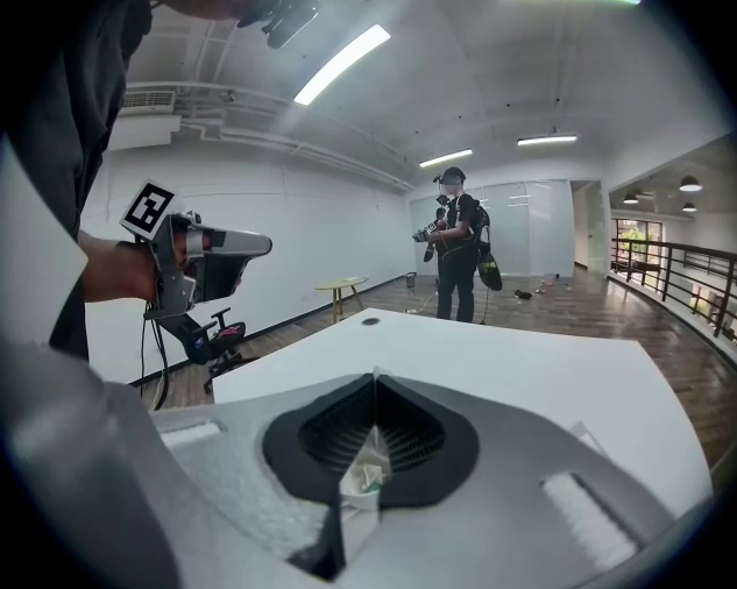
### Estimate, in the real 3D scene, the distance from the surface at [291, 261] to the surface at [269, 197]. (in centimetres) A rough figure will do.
98 cm

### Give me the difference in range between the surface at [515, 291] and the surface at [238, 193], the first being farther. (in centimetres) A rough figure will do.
46 cm

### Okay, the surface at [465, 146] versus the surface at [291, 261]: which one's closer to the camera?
the surface at [291, 261]

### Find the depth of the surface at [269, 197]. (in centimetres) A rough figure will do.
216 cm

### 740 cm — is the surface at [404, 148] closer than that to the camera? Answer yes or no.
yes

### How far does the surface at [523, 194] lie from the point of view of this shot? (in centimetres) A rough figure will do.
273 cm

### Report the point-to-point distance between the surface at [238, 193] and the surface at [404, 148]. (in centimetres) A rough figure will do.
342 cm

